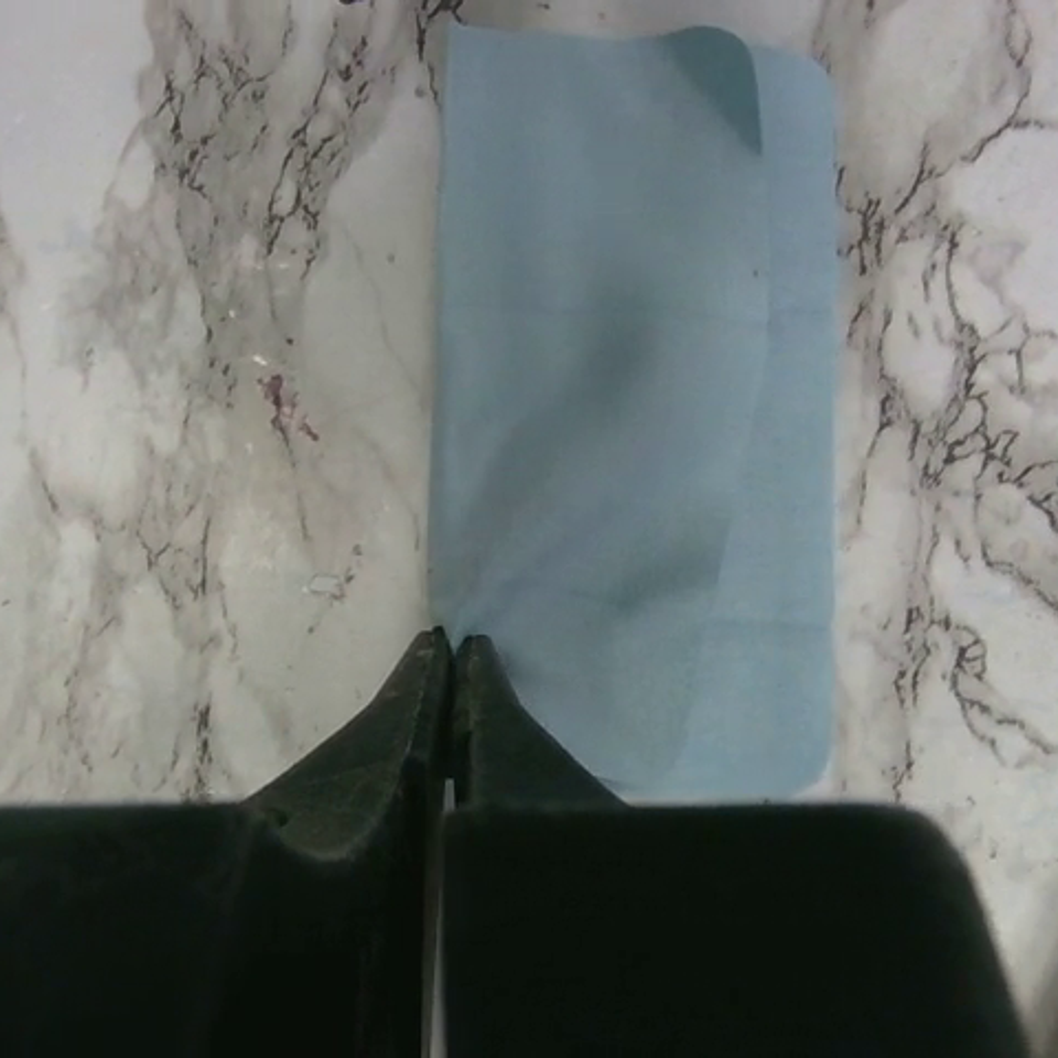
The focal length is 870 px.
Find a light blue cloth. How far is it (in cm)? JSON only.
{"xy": [635, 446], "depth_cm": 15.5}
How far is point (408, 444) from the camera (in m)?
0.157
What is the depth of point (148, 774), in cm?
15.1
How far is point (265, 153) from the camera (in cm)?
16.1
